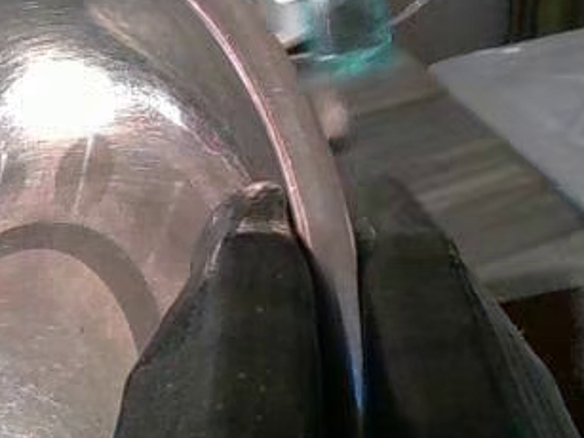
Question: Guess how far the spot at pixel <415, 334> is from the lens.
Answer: 6.6 centimeters from the camera.

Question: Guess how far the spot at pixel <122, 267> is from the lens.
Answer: 14.1 centimeters from the camera.

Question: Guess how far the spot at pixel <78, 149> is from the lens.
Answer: 15.5 centimeters from the camera.

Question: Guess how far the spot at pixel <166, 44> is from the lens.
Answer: 12.7 centimeters from the camera.

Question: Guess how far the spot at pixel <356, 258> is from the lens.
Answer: 7.7 centimeters from the camera.

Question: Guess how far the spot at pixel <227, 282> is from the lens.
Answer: 7.0 centimeters from the camera.

